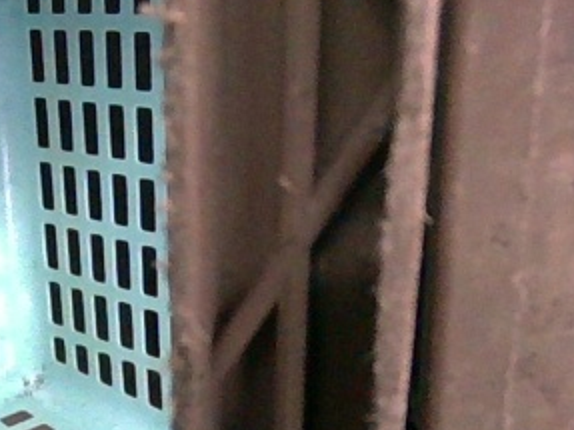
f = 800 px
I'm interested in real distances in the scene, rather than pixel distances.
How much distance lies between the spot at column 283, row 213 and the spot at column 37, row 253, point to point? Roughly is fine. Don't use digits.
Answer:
Three hundred millimetres.
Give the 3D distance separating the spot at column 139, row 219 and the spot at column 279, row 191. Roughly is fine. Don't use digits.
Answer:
Two hundred thirty-eight millimetres.
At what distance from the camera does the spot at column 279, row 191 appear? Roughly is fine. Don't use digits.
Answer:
Eighty-two millimetres.
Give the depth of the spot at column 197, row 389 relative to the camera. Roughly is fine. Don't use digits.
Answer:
Seventy-nine millimetres.
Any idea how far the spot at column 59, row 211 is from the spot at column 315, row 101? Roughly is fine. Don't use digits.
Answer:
Two hundred eighty-three millimetres.
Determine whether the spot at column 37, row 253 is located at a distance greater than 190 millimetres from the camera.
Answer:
Yes.
